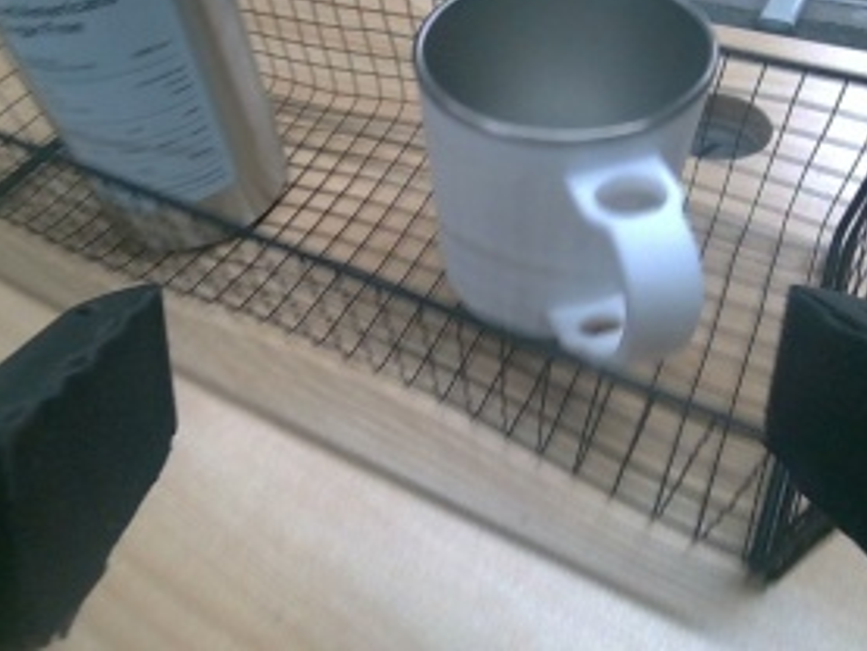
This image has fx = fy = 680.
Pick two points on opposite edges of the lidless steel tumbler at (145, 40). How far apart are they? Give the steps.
Physical size ≈ 7.8 cm
Opposite edges: (33, 87), (235, 3)
Apparent size = √((235 − 33)² + (87 − 3)²) = 219 px
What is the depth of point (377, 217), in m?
0.301
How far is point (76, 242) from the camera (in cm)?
31.4
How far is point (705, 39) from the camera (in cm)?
19.2
